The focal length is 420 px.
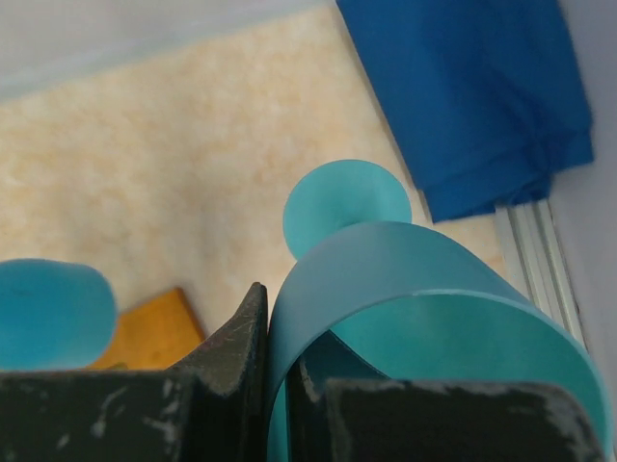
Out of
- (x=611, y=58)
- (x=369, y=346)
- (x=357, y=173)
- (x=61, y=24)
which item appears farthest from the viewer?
(x=61, y=24)

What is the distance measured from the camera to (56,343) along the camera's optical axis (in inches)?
10.41

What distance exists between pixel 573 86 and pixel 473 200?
141 millimetres

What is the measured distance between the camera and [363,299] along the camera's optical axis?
0.089 m

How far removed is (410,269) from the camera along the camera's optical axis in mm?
96

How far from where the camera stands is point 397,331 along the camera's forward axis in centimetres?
15.5

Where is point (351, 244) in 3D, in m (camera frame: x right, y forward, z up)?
(0.012, 0.121, -0.004)

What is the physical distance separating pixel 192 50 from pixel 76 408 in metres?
0.539

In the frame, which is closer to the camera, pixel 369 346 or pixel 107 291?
pixel 369 346

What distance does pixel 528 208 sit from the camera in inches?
18.84

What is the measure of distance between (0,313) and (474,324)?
0.261 m

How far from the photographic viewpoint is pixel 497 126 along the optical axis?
1.390 ft

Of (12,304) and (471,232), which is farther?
(471,232)

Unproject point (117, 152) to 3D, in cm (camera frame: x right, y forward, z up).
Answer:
(-23.5, 50.1, 9.6)

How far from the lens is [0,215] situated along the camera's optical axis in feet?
1.665

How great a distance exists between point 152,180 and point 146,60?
0.151 meters

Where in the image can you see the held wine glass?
(420,289)

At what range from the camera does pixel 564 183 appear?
1.532 feet
